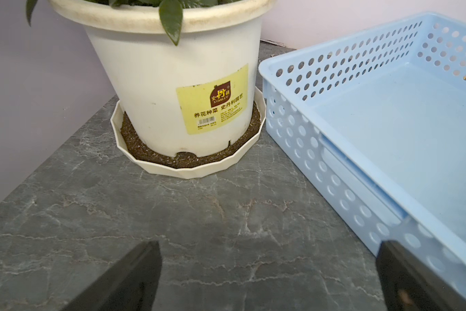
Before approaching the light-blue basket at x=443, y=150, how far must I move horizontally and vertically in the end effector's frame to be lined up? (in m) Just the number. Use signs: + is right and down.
0.213, 0.063
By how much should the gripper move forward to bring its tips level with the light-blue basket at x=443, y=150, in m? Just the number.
0.167
